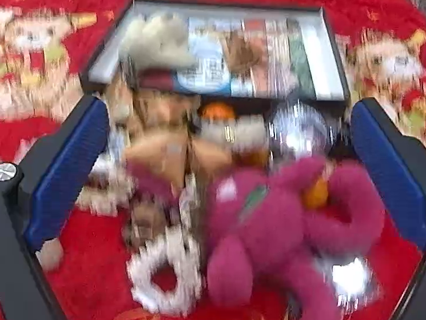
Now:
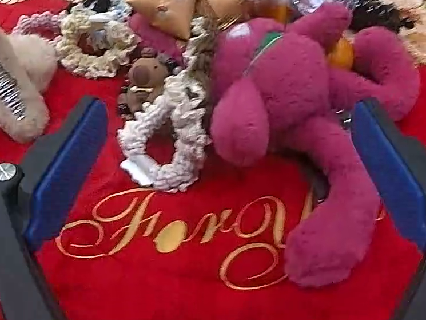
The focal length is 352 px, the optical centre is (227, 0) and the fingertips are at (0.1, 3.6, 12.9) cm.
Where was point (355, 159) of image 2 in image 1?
[322, 294]
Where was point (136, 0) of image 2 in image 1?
[133, 156]
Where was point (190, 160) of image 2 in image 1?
[189, 295]
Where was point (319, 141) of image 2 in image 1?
[294, 279]
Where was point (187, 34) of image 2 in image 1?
[181, 184]
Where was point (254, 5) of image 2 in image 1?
[239, 156]
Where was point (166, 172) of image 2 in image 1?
[170, 301]
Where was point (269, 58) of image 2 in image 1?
[253, 216]
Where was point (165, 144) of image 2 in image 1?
[167, 276]
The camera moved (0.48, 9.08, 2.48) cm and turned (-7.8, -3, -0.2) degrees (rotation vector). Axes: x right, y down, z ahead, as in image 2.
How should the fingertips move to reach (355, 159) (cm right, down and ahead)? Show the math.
Same point in image 1: (322, 294)
Lens distortion: too large to triangulate
Estimated depth ≈ 17.0 cm
Right of the camera ≈ 7.0 cm
Down from the camera ≈ 8.7 cm
From the fingertips = (right, down, depth) − fingertips = (7.0, 8.7, 17.0) − (0.1, 3.6, 12.9) = (6.9, 5.1, 4.1) cm
Between the fingers? no
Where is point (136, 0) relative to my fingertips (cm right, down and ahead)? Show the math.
Same point in image 1: (133, 156)
Lens distortion: too large to triangulate
Estimated depth ≈ 26.2 cm
Right of the camera = (x − centre x) × depth ÷ focal length = (136 − 227) × 26.2 ÷ 352 = -6.8 cm
Down from the camera = (y − centre y) × depth ÷ focal length = (0 − 0) × 26.2 ÷ 352 = 0.0 cm
From the fingertips = (right, down, depth) − fingertips = (-6.8, 0.0, 26.2) − (0.1, 3.6, 12.9) = (-6.9, -3.6, 13.3) cm
Between the fingers? no
